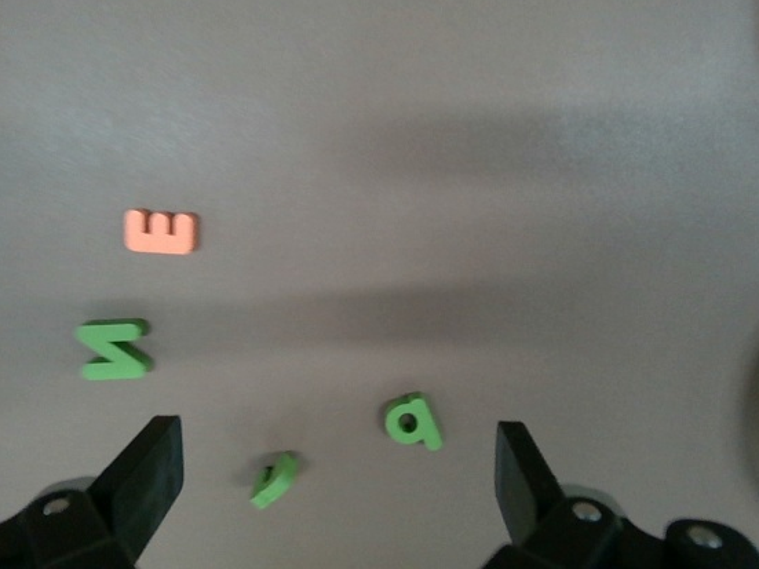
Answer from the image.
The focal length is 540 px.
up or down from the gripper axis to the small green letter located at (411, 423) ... down
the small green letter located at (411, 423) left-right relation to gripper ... right
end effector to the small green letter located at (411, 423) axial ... 12.4 cm
